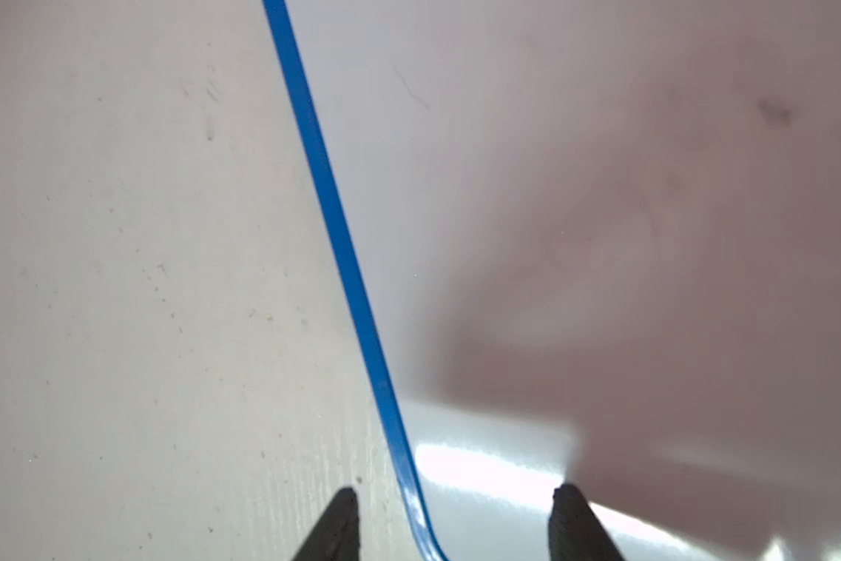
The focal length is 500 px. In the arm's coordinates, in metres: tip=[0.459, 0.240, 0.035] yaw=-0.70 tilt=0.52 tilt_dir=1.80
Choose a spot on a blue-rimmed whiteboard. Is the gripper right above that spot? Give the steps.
Blue-rimmed whiteboard: pixel (743, 106)
Where the gripper would land: (507, 445)
Error right in the image ≈ 0.042 m
Error up in the image ≈ 0.072 m
Image right, in the arm's axes = (cos(yaw), sin(yaw)) = (cos(-0.70), sin(-0.70)) = (0.765, -0.644)
Image up, in the arm's axes = (-sin(yaw), cos(yaw)) = (0.644, 0.765)
Move = error right × image right + error up × image up = 0.042 × (0.765, -0.644) + 0.072 × (0.644, 0.765) = (0.078, 0.028) m
Target = tip + move = (0.459, 0.240) + (0.078, 0.028) = (0.537, 0.268) m
Length of the move = √(0.078² + 0.028²) = 0.083 m
Lined up (within 0.02 m)? 0.083 ≥ 0.02, so no
